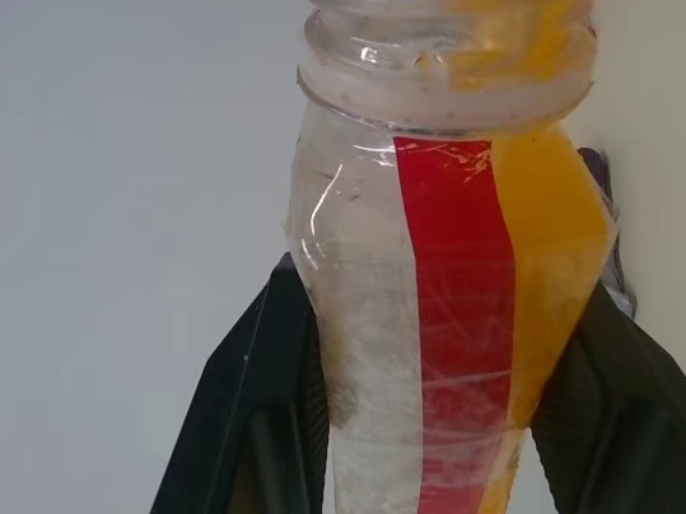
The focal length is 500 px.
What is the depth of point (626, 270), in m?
0.404
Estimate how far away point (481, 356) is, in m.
0.064
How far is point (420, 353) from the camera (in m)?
0.065
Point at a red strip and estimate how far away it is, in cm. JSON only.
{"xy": [456, 443], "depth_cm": 7.4}
